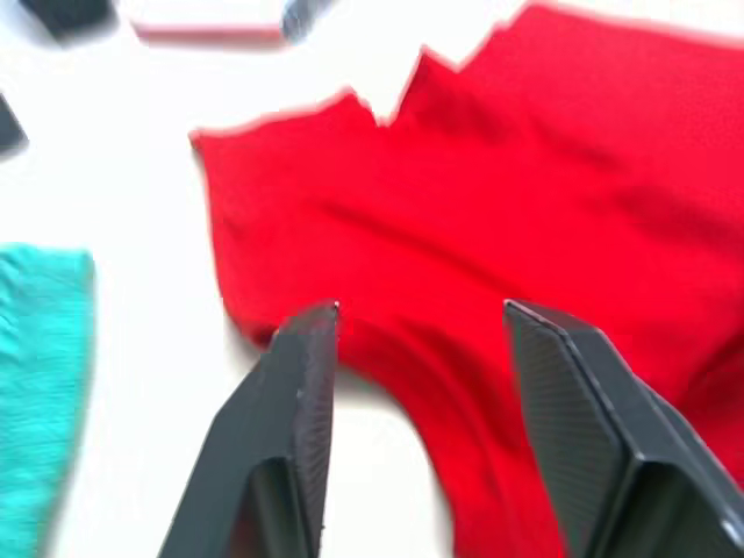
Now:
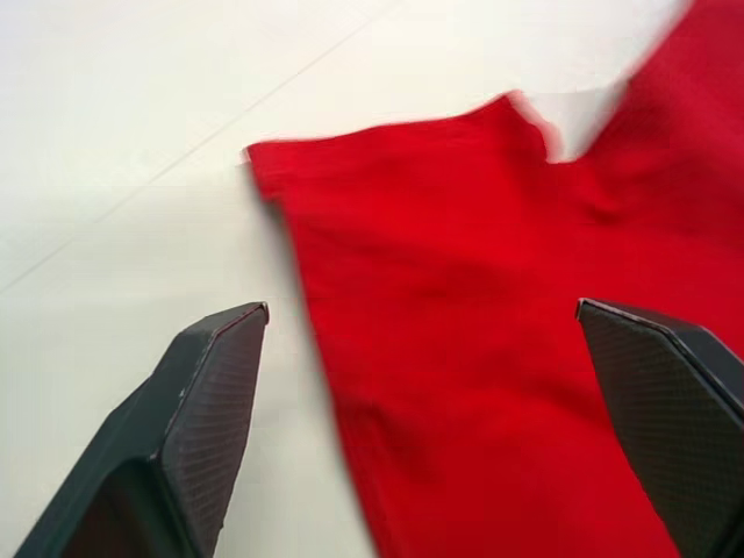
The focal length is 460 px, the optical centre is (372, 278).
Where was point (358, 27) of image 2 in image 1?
hidden
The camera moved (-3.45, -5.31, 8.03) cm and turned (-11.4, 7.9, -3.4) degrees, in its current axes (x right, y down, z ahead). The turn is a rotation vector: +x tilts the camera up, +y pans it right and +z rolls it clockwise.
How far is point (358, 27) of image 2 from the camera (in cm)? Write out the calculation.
In image 1: hidden, so can't triangulate
Depth ~ 23.1 cm
